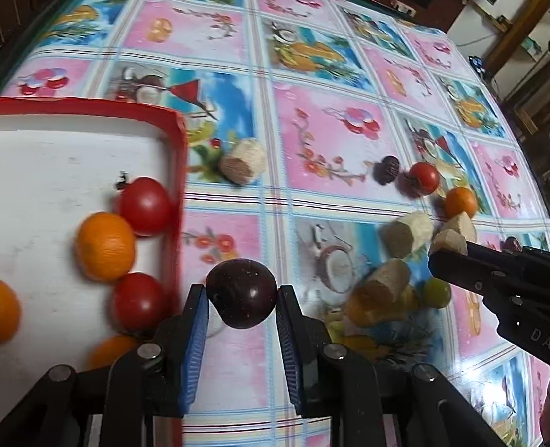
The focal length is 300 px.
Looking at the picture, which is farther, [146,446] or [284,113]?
[284,113]

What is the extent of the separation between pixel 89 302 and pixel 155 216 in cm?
6.0

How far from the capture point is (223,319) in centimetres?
11.3

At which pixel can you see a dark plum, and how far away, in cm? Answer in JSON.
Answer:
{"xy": [242, 293], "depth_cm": 10.8}

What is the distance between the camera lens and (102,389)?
6.3 cm

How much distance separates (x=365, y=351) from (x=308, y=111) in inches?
7.87

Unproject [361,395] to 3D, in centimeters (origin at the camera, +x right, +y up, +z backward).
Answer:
(2.3, -4.3, -6.5)

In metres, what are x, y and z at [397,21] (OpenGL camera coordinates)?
(0.259, 0.399, -0.478)

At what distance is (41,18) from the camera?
8.57 inches

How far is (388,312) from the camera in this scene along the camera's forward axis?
19.8 centimetres

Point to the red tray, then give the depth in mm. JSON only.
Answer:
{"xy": [179, 158], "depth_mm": 174}

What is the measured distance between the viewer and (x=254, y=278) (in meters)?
0.112

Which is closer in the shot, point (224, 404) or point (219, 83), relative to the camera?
point (224, 404)

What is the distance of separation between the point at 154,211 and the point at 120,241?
1.08 inches

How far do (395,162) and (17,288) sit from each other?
28.7 cm

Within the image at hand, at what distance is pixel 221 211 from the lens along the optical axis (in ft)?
0.627

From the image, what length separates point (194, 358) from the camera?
8.6cm

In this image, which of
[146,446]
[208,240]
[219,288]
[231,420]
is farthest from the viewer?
[208,240]

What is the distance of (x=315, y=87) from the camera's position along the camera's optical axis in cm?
27.7
